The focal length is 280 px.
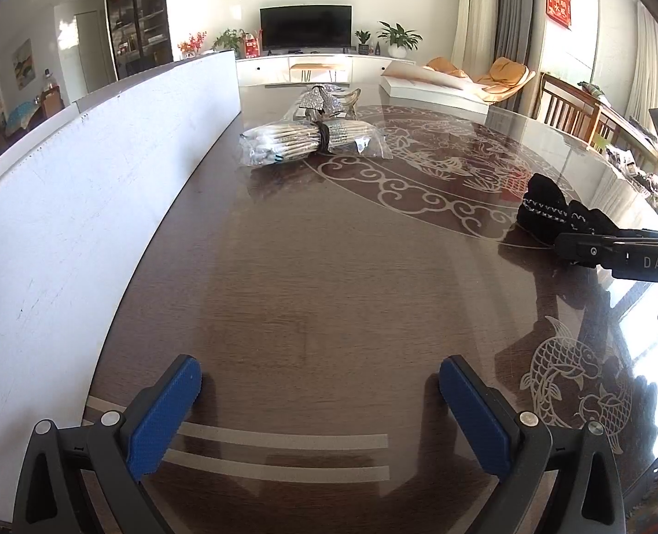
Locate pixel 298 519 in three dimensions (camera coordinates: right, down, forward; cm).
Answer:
(-1.0, 9.0, 7.1)

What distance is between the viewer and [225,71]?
275 mm

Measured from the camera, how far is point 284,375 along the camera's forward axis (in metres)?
0.111

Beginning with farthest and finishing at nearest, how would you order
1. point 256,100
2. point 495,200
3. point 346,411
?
point 256,100, point 495,200, point 346,411

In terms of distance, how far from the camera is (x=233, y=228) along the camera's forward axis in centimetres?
17.5

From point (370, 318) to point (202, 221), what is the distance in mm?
131

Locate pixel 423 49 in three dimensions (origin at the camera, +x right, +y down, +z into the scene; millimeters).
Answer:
(949, -2155, 2069)

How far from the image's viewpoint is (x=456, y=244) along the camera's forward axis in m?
0.171

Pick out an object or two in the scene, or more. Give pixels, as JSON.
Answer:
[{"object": "long white box", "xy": [72, 197]}]

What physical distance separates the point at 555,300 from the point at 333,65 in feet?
9.102

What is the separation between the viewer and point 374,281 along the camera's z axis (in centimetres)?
14.8

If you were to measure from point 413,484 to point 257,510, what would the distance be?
5.9 cm

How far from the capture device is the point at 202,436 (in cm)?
9.0

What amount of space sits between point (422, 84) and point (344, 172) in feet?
1.332

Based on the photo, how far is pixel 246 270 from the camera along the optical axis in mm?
151

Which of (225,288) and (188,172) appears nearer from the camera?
(225,288)

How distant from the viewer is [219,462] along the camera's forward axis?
3.29 inches
